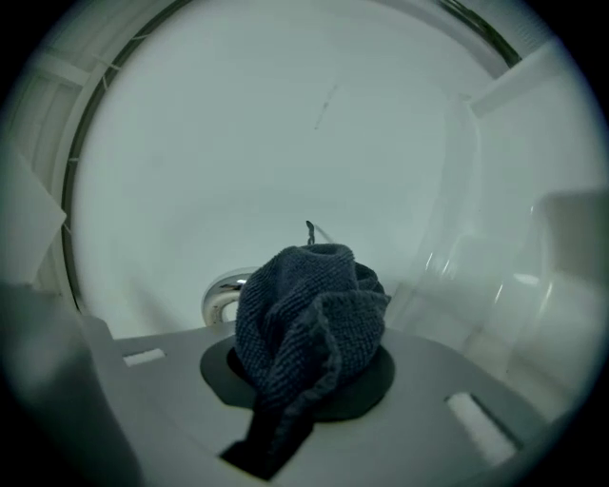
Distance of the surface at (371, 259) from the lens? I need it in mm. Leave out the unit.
180
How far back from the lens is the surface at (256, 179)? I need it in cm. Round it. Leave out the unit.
18
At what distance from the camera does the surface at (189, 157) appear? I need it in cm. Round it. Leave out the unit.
18
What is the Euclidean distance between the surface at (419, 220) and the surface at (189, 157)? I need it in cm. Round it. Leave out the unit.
37
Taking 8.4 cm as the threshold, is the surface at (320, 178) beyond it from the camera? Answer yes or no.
Yes.
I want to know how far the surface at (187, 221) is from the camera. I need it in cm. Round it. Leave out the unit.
19
